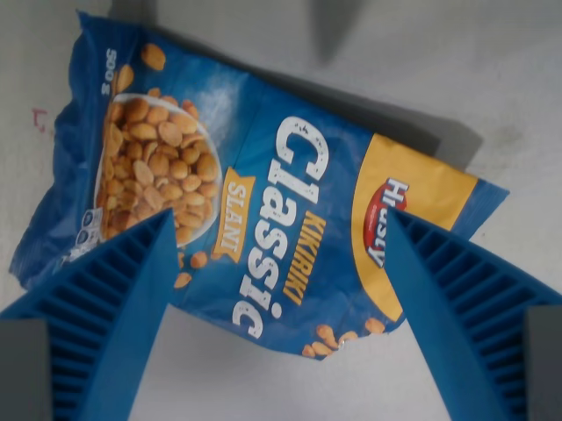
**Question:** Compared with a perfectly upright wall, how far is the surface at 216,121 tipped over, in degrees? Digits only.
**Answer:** 82

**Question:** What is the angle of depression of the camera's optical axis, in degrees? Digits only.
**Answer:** 68

